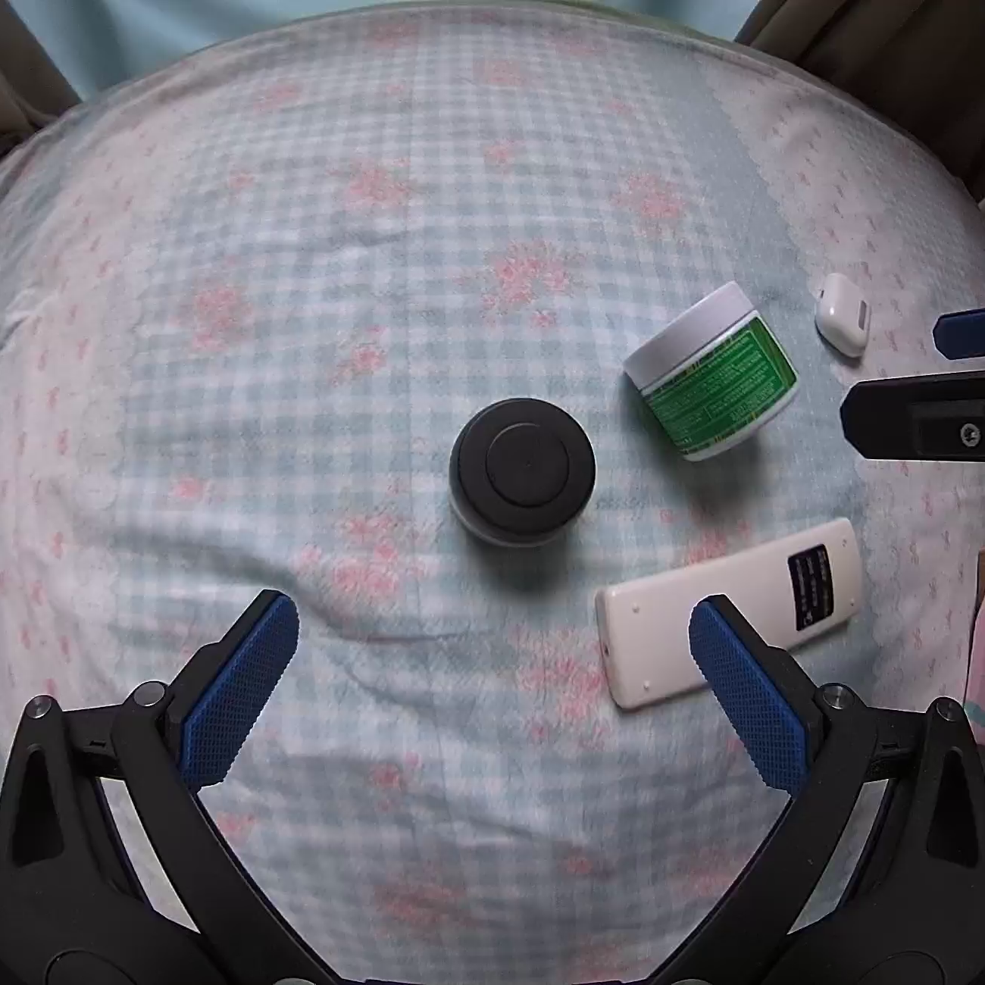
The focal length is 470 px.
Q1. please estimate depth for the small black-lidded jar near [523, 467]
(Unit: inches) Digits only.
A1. 6.4

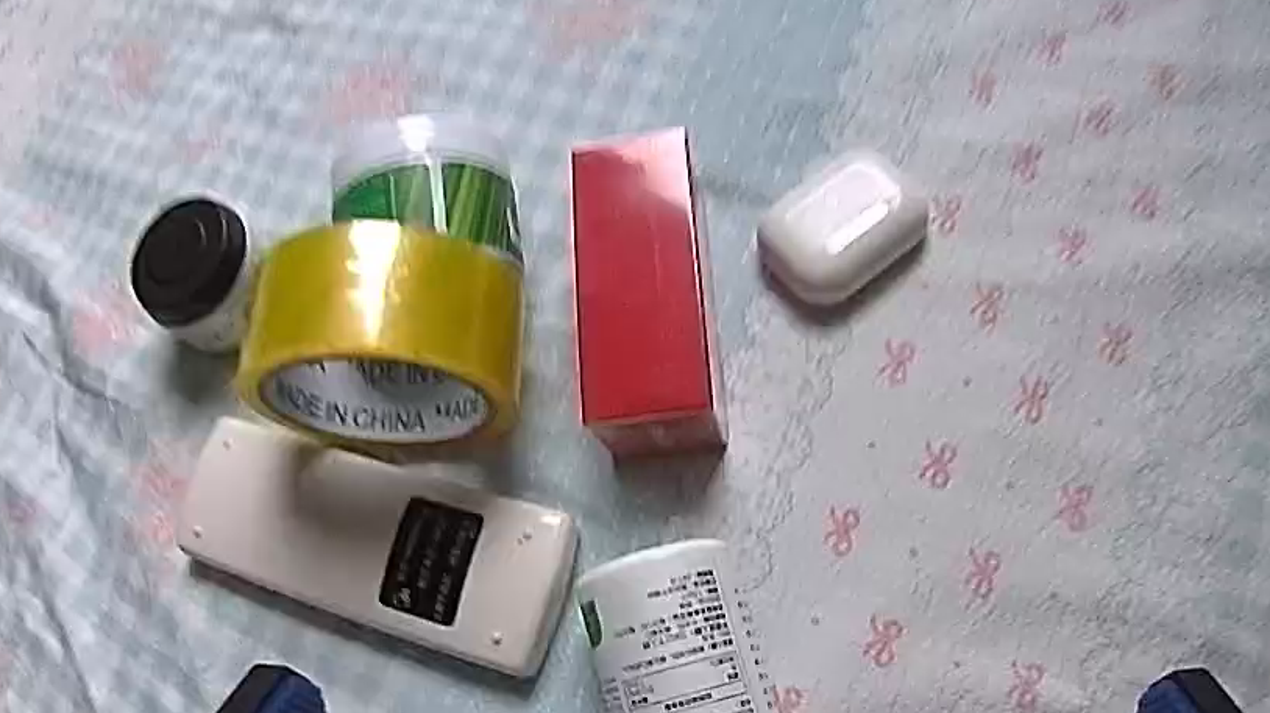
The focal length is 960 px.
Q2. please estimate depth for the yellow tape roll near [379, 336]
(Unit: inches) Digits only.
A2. 10.5

